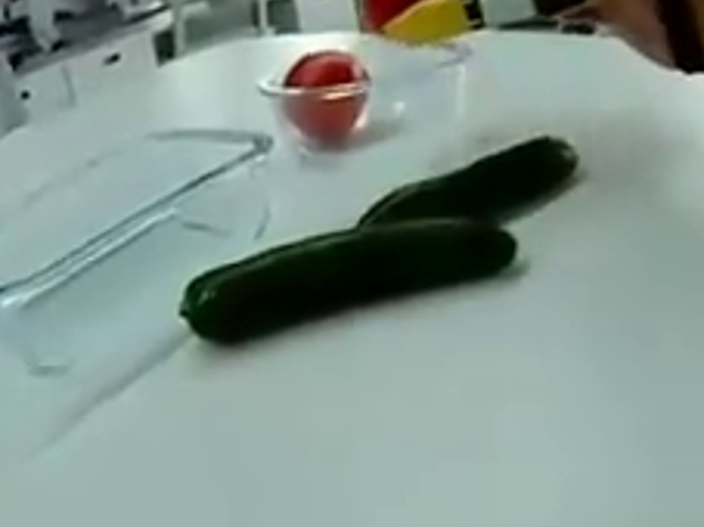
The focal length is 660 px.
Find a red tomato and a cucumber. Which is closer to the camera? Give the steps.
Red tomato: at (330, 119), depth ≈ 48.2 cm
Cucumber: at (274, 289), depth ≈ 29.0 cm
Compare the depths: 29.0 < 48.2
Closer to the camera: cucumber
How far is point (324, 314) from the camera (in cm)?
30.4
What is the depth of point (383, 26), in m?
0.398
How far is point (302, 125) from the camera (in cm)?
48.9
